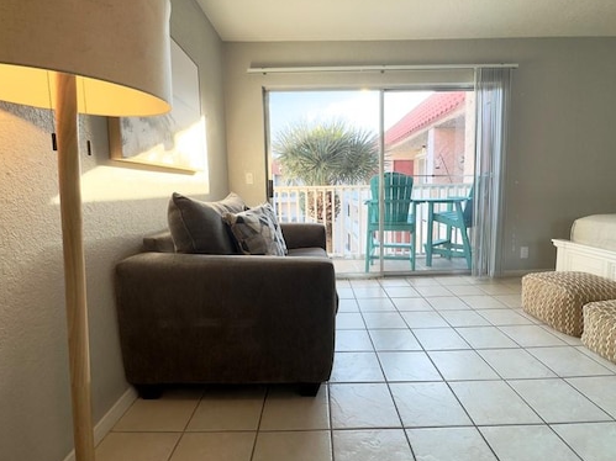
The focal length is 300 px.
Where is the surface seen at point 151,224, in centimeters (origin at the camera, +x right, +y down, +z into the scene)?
(-78, -3, 155)

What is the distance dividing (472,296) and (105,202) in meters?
2.68

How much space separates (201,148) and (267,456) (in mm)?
1915

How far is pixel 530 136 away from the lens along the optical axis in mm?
2895

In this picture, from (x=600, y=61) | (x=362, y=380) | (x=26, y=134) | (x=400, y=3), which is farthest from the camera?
(x=600, y=61)

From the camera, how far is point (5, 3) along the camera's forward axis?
1.58 feet

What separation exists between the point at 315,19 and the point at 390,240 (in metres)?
2.47

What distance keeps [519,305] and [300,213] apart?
2548mm

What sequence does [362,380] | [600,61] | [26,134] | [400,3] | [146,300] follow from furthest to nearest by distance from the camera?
[600,61] > [400,3] > [362,380] > [146,300] > [26,134]

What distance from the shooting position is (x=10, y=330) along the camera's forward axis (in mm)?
861

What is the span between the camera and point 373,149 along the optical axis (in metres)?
3.20

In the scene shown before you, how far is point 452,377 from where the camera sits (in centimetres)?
149

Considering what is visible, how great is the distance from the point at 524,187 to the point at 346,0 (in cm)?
245

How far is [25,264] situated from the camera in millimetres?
900

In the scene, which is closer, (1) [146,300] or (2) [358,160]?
(1) [146,300]

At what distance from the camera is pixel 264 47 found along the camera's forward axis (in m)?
2.87

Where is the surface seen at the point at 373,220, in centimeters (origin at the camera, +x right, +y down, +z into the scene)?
(72, -12, 322)

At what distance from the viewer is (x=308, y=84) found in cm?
290

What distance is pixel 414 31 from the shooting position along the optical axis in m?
2.66

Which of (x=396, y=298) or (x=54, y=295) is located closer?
(x=54, y=295)

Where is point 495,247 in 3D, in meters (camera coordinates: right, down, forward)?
(1.89, 0.16, 2.94)

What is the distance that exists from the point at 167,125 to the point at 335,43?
1971mm

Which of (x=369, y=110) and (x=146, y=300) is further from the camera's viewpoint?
(x=369, y=110)
